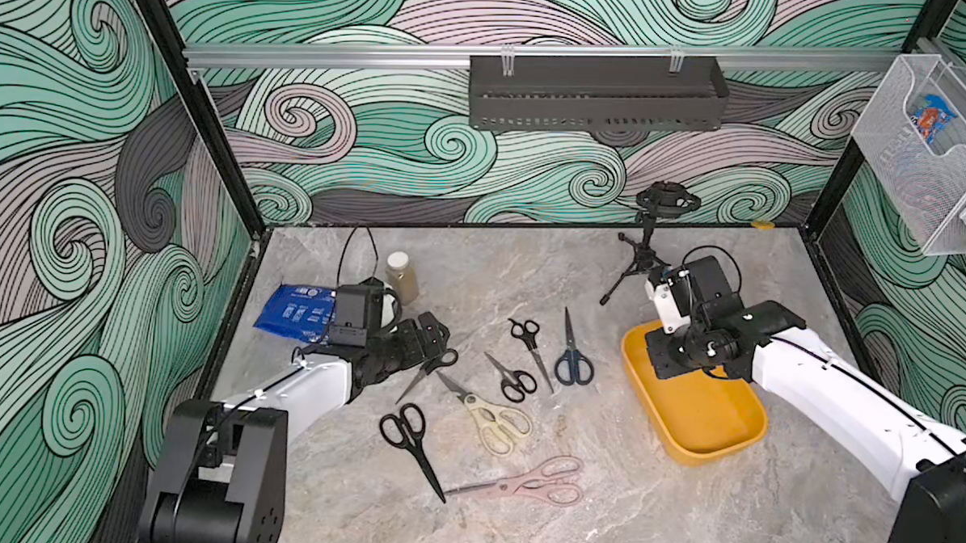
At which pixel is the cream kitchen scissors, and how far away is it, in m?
(496, 426), 0.938 m
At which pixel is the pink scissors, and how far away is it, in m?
(546, 481), 0.885 m
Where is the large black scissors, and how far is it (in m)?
(406, 430), 0.940 m
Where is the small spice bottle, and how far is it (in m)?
(403, 278), 1.048 m
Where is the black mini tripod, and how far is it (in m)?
(664, 198), 0.886 m
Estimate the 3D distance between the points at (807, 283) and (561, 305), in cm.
48.8
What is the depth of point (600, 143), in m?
1.137
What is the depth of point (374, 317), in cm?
77.7
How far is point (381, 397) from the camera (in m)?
0.983
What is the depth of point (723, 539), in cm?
83.9
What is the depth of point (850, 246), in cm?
116.3
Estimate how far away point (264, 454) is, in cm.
46.8
